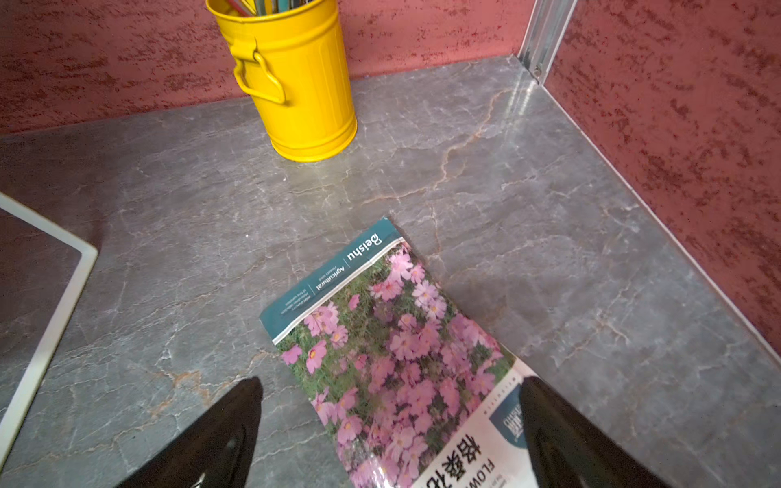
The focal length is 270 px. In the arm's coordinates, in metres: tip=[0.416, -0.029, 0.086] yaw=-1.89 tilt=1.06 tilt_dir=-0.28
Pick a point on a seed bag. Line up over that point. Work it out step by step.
Seed bag: pixel (410, 382)
Spot straight below the gripper: (395, 412)
Offset right in the image: about 0.009 m
Offset up in the image: about 0.015 m
Image right, in the arm's axes = (cos(yaw), sin(yaw)) = (cos(-1.89), sin(-1.89)) = (-0.314, -0.949)
Image up, in the arm's axes = (-sin(yaw), cos(yaw)) = (0.949, -0.314)
Move = offset right * image right + offset up * image up = 0.009 * (-0.314, -0.949) + 0.015 * (0.949, -0.314) = (0.011, -0.013) m
Target = tip + move = (0.416, -0.029) + (0.011, -0.013) = (0.427, -0.042) m
Length of the move = sqrt(0.011^2 + (-0.013)^2) = 0.017 m
Lined up before moving (within 0.02 m)? 0.017 < 0.02, so yes
